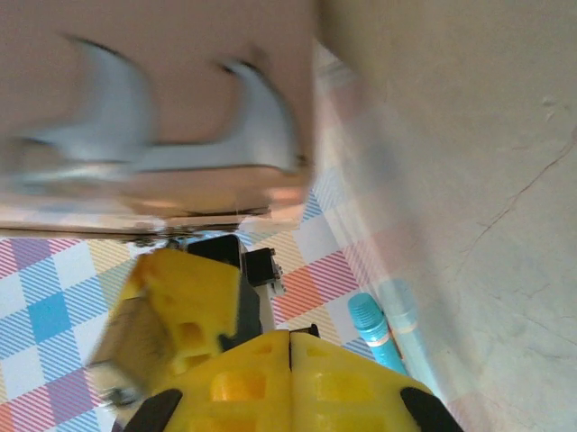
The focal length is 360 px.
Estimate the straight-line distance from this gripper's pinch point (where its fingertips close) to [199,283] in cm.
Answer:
5.3

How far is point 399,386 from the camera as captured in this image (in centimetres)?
6.4

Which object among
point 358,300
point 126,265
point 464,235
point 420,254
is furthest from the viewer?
point 126,265

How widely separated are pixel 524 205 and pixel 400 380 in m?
0.080

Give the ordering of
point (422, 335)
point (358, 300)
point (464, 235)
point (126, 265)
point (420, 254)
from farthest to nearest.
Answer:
1. point (126, 265)
2. point (358, 300)
3. point (422, 335)
4. point (420, 254)
5. point (464, 235)

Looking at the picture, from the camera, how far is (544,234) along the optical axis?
10.9 centimetres

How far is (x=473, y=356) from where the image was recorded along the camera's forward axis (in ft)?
0.726

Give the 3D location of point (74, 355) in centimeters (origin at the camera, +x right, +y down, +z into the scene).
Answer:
(-45.4, 30.0, 75.8)

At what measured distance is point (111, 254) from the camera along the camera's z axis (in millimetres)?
798

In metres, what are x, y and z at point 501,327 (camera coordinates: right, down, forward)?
(0.103, 0.052, 0.166)

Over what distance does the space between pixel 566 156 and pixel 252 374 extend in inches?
3.66

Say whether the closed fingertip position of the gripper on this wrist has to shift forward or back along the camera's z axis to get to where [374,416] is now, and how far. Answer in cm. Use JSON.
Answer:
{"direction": "back", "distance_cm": 3.5}

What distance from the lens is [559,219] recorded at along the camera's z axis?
10.1 centimetres

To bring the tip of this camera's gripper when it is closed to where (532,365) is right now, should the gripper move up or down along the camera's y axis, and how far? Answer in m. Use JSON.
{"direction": "down", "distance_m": 0.030}

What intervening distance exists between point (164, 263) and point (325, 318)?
62.9cm

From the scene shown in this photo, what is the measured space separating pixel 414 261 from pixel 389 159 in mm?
85

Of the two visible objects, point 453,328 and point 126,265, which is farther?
point 126,265

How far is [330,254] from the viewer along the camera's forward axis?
745mm

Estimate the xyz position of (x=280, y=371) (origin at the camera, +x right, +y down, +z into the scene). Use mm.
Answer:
(-1, 31, 70)

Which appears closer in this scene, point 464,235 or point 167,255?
point 167,255

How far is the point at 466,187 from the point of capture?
14.2 cm

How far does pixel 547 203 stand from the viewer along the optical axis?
0.102 metres

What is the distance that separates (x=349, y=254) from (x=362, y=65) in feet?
1.402

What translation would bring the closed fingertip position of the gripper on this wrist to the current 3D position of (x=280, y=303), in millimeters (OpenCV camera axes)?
(-9, 144, 640)

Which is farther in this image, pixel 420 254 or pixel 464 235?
pixel 420 254

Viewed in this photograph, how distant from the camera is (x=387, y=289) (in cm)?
40.2

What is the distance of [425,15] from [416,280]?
19.8cm
